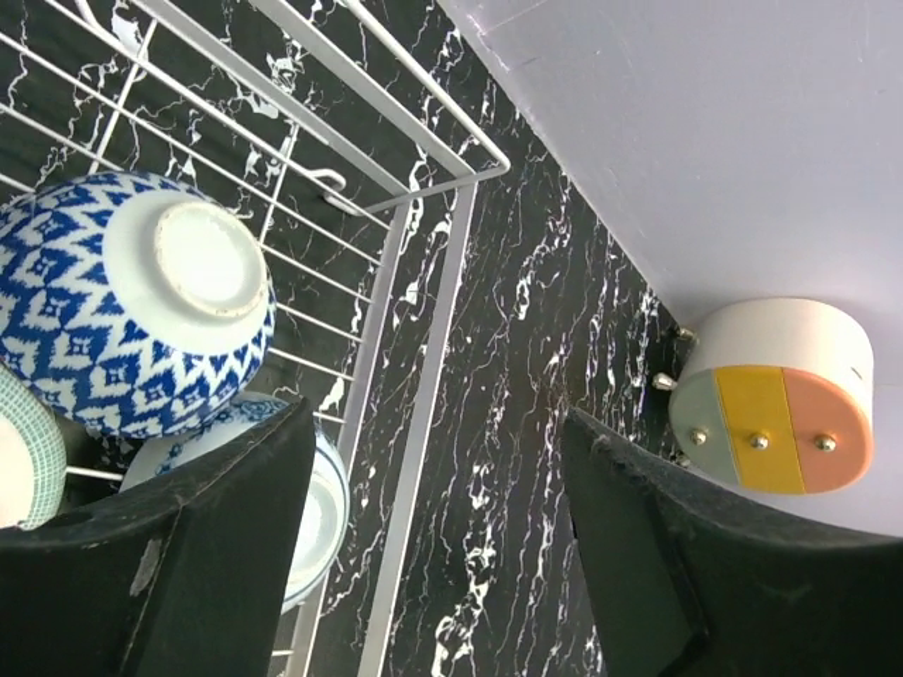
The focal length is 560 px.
Does the dish rack at [377, 92] lie more than 260 millimetres away from the gripper's fingertips in a direct line?
No
Do the jaws appear to the left of the blue-patterned bowl at [138, 299]?
No
To be at the blue-patterned bowl at [138, 299], must the dish rack at [377, 92] go farther from the camera or closer to it?
Closer
